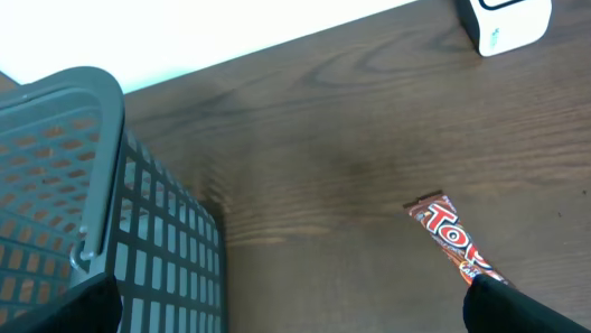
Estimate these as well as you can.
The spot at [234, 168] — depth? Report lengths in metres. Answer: The distance from the camera to the spot at [234, 168] is 0.564 metres.
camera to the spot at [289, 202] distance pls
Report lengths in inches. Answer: In camera coordinates, the spot at [289, 202] has a depth of 20.2 inches.
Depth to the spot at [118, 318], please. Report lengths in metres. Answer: Measured from the camera, the spot at [118, 318] is 0.095 metres away.
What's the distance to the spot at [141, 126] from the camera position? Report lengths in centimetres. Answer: From where the picture was taken, the spot at [141, 126] is about 66.7 centimetres away.
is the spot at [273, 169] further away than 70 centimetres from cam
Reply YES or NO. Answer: NO
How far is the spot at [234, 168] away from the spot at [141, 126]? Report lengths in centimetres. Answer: Measured point to point, the spot at [234, 168] and the spot at [141, 126] are 23.0 centimetres apart.
